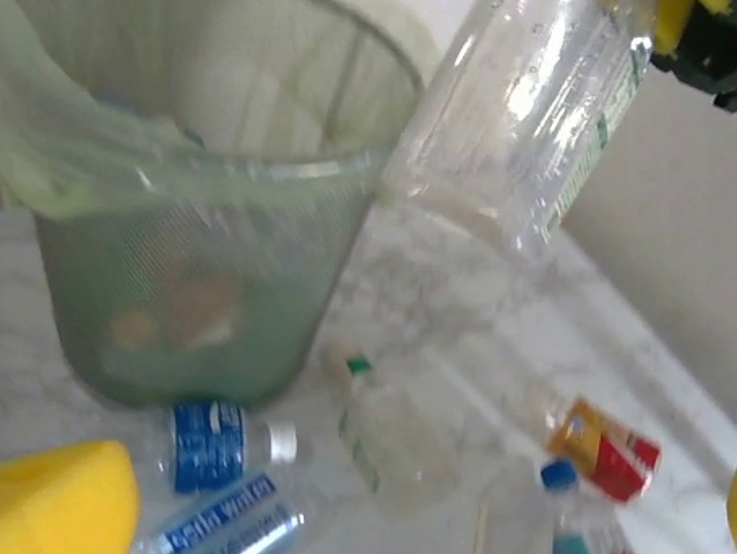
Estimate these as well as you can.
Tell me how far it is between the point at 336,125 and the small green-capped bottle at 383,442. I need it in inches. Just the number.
10.9
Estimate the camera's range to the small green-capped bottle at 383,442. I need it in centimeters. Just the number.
56.2
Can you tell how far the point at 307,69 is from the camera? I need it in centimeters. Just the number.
52.9
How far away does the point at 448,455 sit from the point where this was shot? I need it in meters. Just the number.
0.570
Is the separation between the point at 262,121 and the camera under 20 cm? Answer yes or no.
no
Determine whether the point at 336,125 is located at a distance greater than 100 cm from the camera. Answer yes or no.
no
